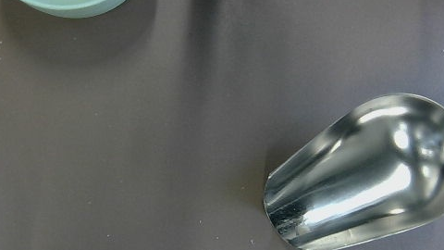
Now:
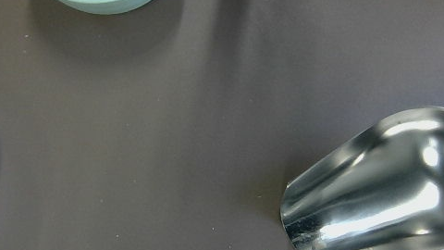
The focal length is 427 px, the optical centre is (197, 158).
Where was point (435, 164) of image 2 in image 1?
[405, 146]
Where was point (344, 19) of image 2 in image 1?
[314, 10]
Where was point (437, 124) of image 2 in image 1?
[406, 109]
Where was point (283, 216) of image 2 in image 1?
[266, 205]
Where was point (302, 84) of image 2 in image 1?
[278, 76]
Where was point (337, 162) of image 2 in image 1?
[315, 150]
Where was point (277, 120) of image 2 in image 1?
[255, 113]
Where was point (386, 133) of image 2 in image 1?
[359, 120]
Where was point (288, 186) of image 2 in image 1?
[269, 177]
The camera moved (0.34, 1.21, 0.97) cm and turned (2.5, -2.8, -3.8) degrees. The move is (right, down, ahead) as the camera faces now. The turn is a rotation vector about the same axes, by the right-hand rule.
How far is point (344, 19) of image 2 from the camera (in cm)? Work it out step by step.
In image 1: (314, 10)
Lens distortion: small
Without the rotation = (314, 10) rotated by (-2.5, 2.8, 3.8) degrees = (344, 37)
Parallax in y = 37 - 19 = 18 px
Pixels from centre = 37 - 158 = -121 px
Depth = (focal length × move down - pixels from centre × move ahead) / parallax = (427 × 1.21 - (-121) × 0.97) / 18 = (516.67 - (-117.37)) / 18 = 634.04 / 18 = 35.2 cm
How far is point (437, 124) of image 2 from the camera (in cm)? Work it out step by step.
In image 1: (406, 109)
Lens distortion: small
Without the rotation = (406, 109) rotated by (-2.5, 2.8, 3.8) degrees = (434, 142)
Parallax in y = 142 - 124 = 18 px
Pixels from centre = 142 - 158 = -16 px
Depth = (focal length × move down - pixels from centre × move ahead) / parallax = (427 × 1.21 - (-16) × 0.97) / 18 = (516.67 - (-15.52)) / 18 = 532.19 / 18 = 29.6 cm
